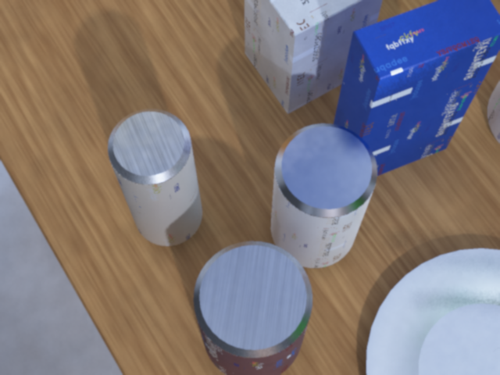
the box near (416, 77) depth from viewpoint	0.494 m
distance camera to the can near (252, 308)	0.487 m
direct distance the can near (252, 308)–the box near (416, 77)	0.175 m
depth diff the spot at (223, 142) - the spot at (429, 109)	0.098 m
distance camera to the spot at (319, 70)	0.622 m
the spot at (388, 373) camera depth	0.569 m
